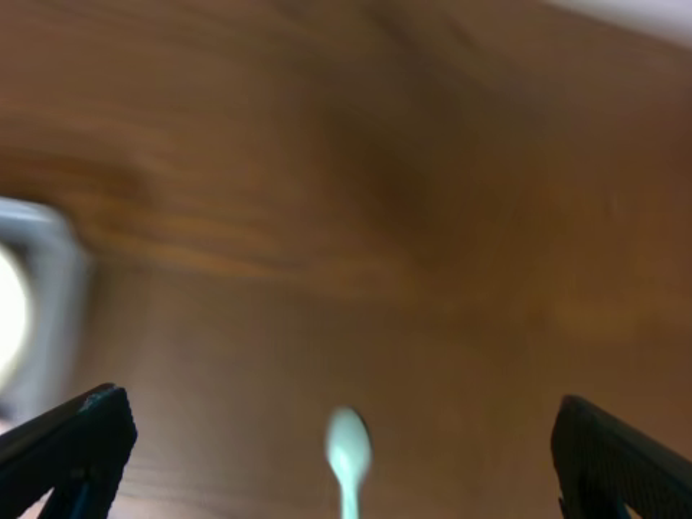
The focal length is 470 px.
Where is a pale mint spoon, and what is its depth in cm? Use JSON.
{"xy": [348, 434], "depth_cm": 37.0}
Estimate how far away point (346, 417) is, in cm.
37.6
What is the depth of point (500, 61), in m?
0.464
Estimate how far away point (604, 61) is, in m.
0.492
